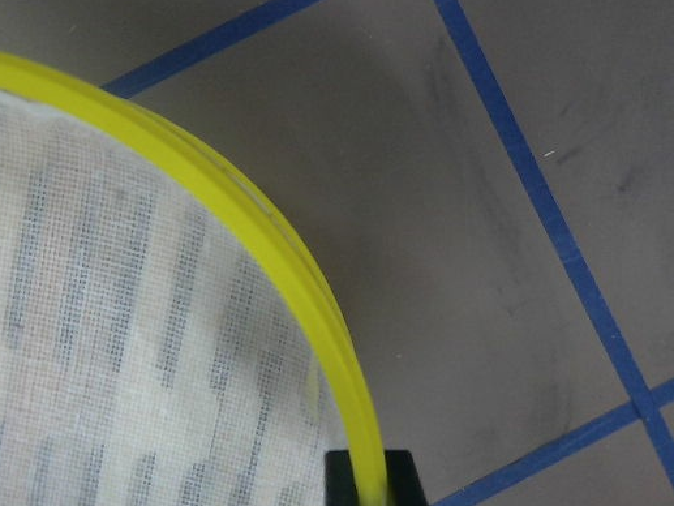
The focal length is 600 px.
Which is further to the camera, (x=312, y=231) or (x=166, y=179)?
(x=312, y=231)

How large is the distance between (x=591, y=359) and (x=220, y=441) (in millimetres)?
182

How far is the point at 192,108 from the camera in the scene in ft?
0.88

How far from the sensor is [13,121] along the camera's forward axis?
0.17 meters

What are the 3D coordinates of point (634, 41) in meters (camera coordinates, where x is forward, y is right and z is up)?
(0.277, 0.135, 0.096)

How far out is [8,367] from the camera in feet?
0.60

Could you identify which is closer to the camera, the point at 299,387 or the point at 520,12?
the point at 299,387

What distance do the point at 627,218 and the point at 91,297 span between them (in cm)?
23.1

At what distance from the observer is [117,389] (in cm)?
18.3

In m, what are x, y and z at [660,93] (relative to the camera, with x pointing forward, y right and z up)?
(0.278, 0.148, 0.073)

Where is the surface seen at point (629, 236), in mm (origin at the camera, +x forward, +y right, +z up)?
(279, 134, 7)

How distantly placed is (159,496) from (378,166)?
0.532 ft

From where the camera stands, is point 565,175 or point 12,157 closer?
point 12,157

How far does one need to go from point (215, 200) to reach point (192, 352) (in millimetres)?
68

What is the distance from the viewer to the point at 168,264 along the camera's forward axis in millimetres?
176

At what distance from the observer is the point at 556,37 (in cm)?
27.5

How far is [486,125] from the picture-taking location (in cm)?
27.4

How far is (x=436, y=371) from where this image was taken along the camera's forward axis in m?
0.28

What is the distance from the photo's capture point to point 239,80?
0.881ft

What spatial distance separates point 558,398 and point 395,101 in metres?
0.15

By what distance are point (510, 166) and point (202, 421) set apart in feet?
0.58
